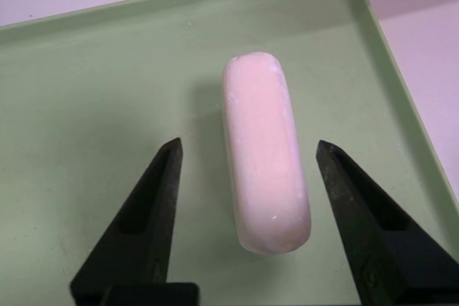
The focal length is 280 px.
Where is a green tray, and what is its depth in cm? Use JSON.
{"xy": [80, 85], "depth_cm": 18.0}
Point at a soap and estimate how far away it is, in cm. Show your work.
Position in the image: (269, 191)
Opposite edges: (252, 53), (277, 254)
Size in the image = sqrt((277 - 252)**2 + (254 - 53)**2) = 203 px
Physical size ~ 8.4 cm
Distance = focal length * physical size / size in the image = 280 * 8.4 / 203 = 11.6 cm
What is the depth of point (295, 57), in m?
0.189
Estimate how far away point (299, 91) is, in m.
0.183
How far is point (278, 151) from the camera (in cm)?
11.1
